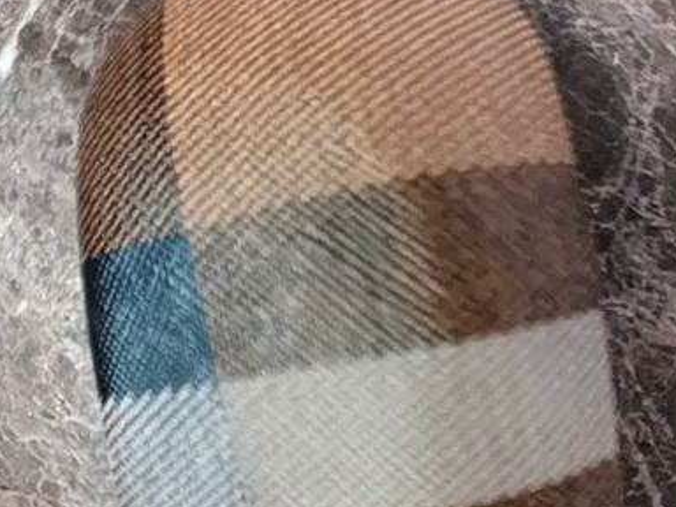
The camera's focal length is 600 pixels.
The image puts the point at (231,132) at a depth of 6.1 centimeters.
Going straight from the point at (601,504) to the point at (620,358) covers 4.0 centimeters.
Along the camera's viewing axis, the point at (601,504) is 5.9 centimeters out.
Seen from the camera, the point at (529,300) lies at a depth of 5.9 centimeters.
The camera is separated from the point at (634,233) by 9.3 centimeters.
From the viewpoint of this photo, the point at (50,132) is 10.5 centimeters away.
